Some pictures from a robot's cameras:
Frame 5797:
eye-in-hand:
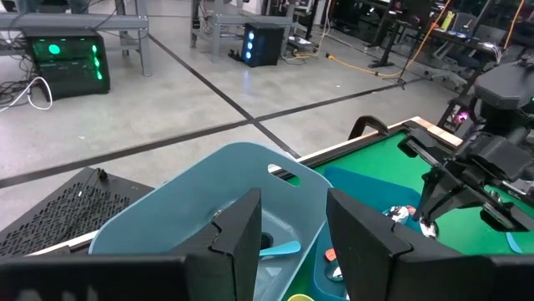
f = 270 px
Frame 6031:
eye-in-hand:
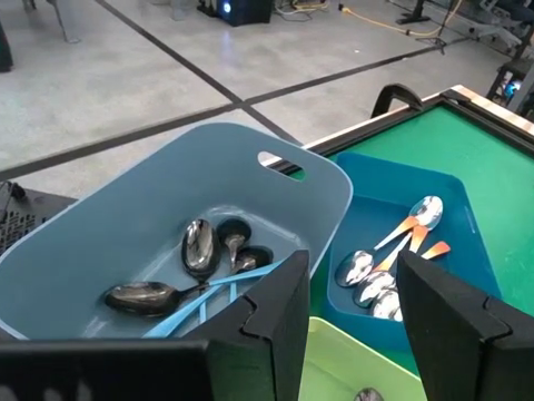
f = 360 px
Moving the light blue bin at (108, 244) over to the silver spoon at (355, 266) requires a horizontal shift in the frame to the right.
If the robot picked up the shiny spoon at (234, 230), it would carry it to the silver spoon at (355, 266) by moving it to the right in the frame.
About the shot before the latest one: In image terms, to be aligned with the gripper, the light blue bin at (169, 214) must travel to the right.
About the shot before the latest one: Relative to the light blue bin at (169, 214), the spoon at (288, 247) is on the right in the image.
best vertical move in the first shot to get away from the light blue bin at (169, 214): up
